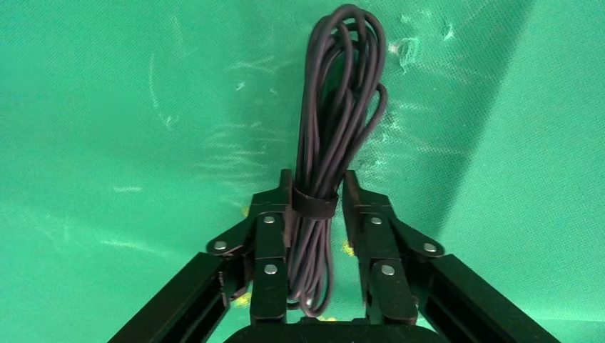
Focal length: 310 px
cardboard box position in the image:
not visible
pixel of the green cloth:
(106, 108)
